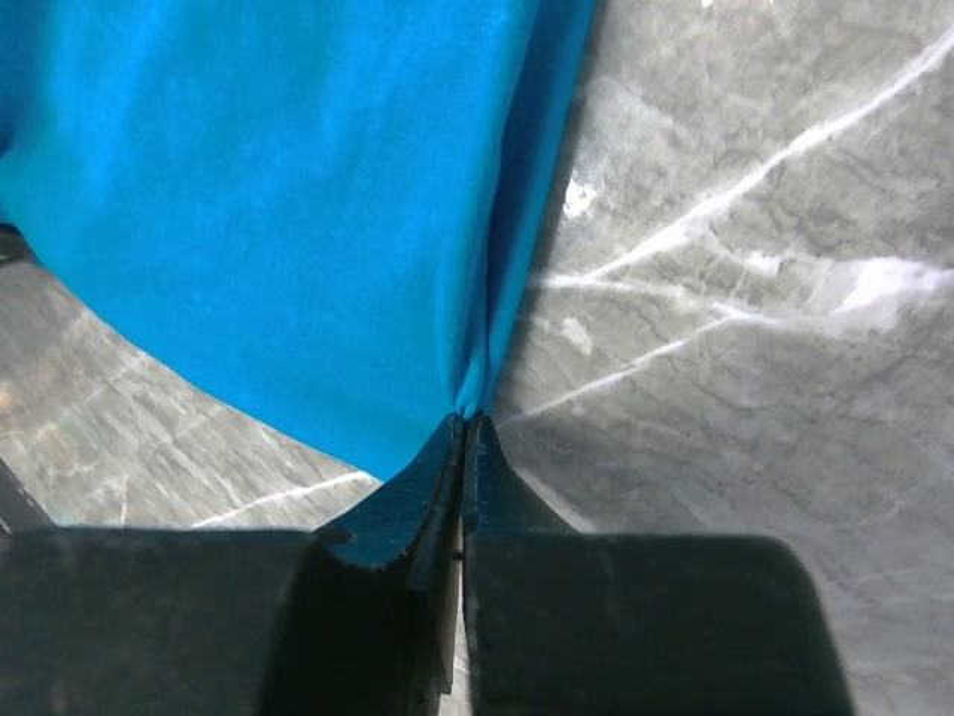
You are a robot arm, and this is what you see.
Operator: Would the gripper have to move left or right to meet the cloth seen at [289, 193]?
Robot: left
